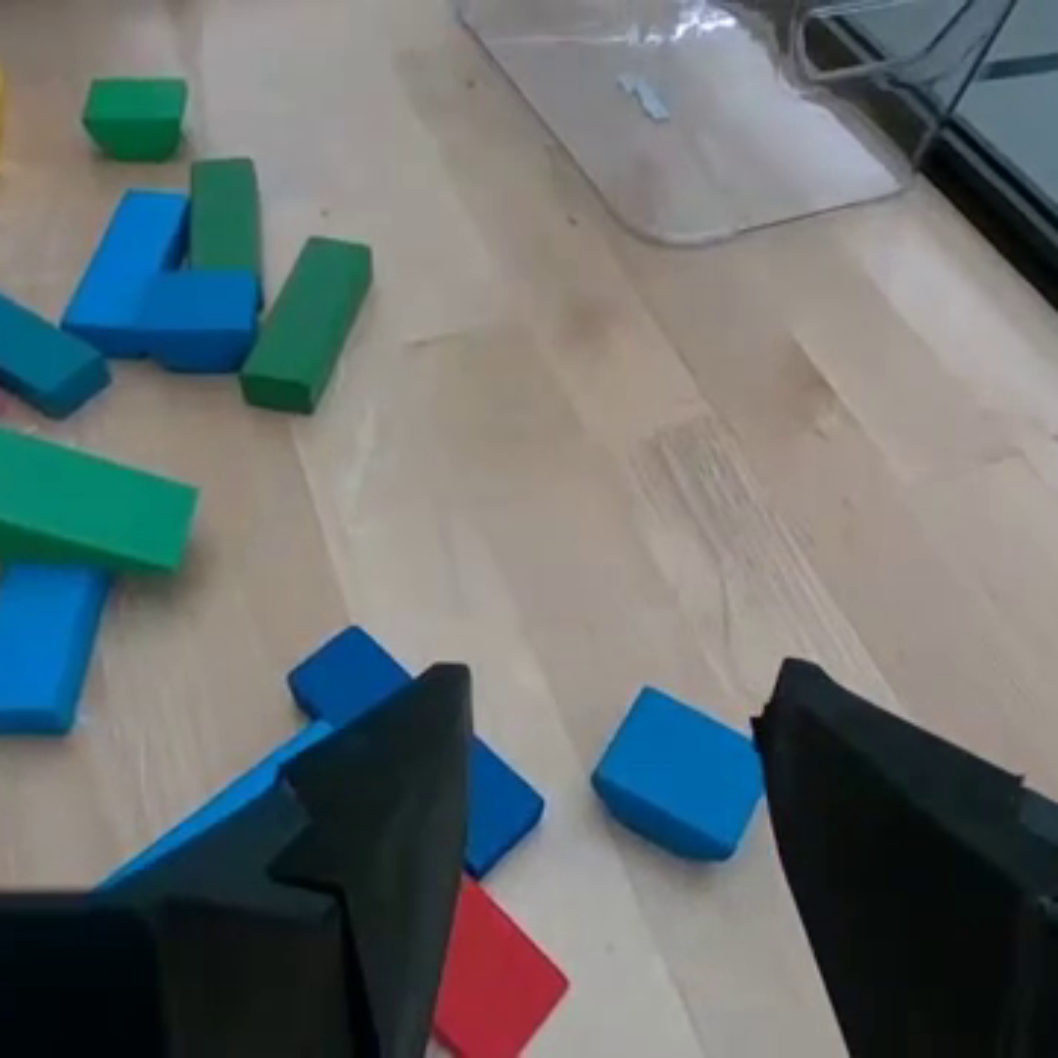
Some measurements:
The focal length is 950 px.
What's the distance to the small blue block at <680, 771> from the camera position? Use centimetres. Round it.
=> About 24 centimetres.
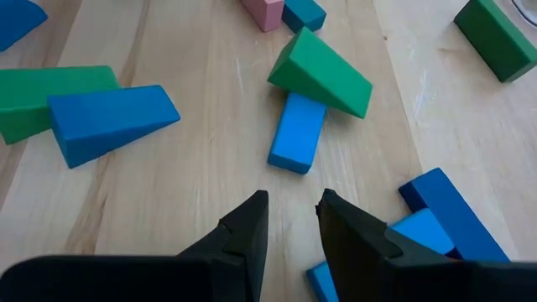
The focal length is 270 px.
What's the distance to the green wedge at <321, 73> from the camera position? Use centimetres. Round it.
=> About 16 centimetres.
